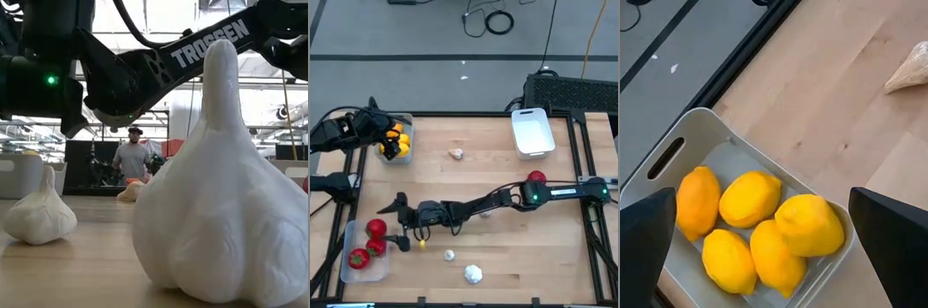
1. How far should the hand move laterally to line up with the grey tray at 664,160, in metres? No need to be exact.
Left 0.09 m.
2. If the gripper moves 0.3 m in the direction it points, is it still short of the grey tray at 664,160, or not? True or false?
False.
